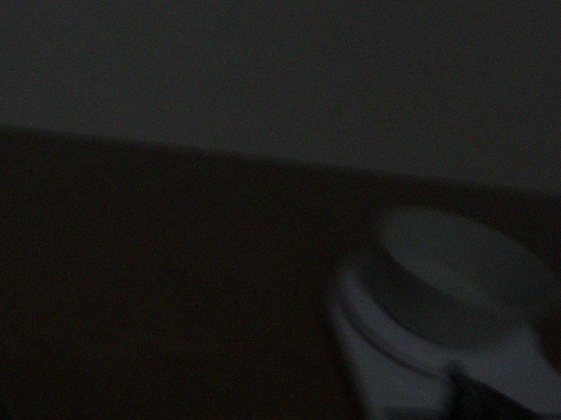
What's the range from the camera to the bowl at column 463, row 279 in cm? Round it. 38 cm.
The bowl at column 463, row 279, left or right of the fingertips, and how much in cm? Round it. Right by 18 cm.
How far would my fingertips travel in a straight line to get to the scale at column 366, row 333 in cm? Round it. 25 cm.
